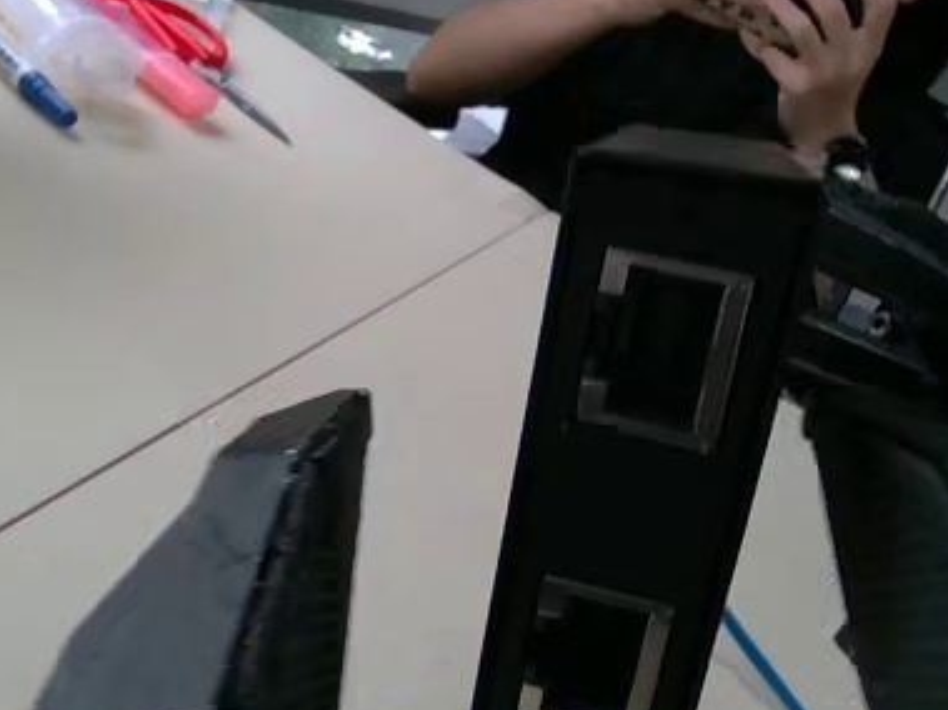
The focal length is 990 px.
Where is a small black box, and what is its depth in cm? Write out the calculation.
Location: (684, 263)
Edges: (524, 441), (751, 492)
Apparent span = √((751 − 524)² + (492 − 441)²) = 233 px
True span ≈ 2.2 cm
Distance = focal length × true span ÷ apparent span = 990 × 2.2 ÷ 233 = 9.3 cm
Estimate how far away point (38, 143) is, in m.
0.425
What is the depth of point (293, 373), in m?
0.377
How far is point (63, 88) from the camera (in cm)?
46.3
